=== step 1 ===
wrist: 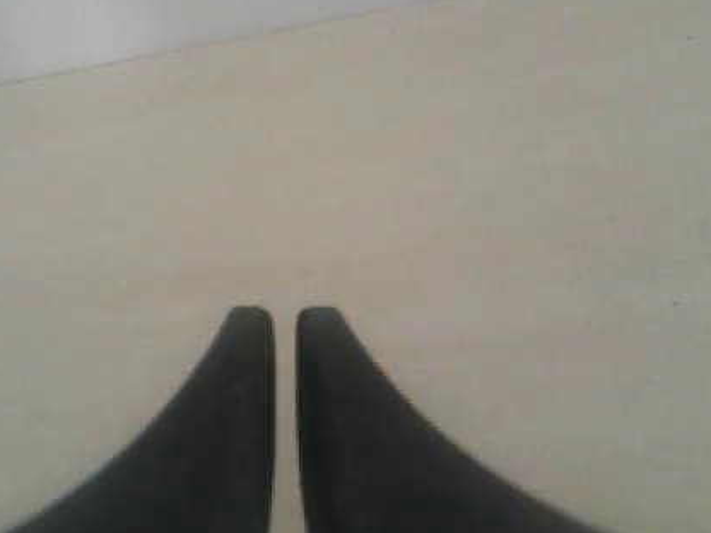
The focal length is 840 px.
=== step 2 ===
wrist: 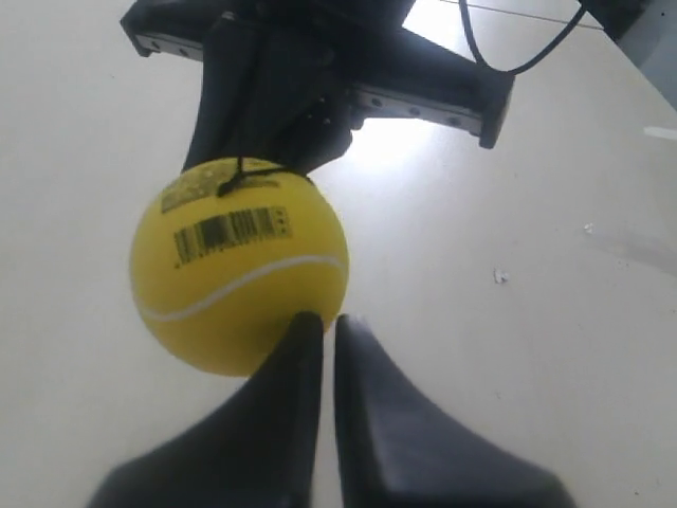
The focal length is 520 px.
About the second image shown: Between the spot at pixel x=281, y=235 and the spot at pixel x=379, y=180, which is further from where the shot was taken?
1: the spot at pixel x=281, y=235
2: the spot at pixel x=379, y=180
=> 2
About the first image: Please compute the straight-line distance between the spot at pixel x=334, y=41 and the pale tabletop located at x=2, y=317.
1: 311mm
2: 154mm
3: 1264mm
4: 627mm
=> 1
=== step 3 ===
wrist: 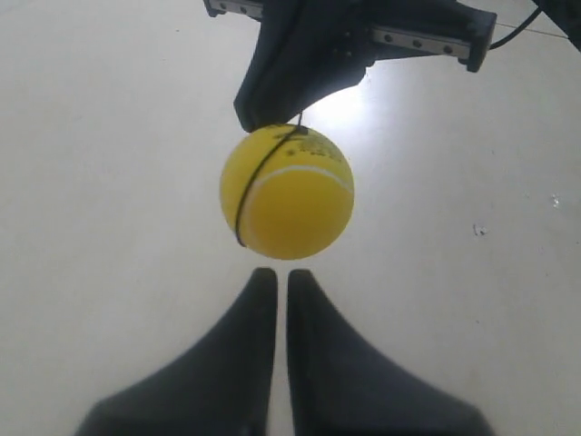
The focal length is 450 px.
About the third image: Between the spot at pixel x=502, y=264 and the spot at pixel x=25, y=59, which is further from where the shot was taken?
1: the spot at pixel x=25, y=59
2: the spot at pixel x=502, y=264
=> 1
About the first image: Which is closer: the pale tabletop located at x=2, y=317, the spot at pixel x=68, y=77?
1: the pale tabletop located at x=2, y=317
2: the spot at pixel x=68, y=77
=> 1
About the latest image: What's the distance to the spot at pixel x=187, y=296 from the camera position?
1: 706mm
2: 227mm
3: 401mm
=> 2
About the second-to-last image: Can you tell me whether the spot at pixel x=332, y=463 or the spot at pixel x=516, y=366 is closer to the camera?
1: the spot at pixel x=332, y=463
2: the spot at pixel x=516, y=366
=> 1
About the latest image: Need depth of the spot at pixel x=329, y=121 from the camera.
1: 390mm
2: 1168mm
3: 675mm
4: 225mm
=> 1
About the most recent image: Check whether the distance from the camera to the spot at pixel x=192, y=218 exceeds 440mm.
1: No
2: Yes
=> 1
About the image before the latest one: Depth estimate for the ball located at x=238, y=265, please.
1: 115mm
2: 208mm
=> 1
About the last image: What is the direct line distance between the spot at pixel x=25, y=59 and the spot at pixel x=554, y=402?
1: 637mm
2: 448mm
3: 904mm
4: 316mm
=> 2
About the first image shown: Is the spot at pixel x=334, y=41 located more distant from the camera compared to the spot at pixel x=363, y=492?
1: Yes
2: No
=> 1
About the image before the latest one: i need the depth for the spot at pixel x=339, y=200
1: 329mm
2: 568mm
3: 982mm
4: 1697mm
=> 1
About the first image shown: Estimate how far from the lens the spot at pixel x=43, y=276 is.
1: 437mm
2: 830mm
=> 1
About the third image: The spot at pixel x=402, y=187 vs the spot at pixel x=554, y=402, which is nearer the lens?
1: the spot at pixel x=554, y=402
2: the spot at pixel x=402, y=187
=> 1
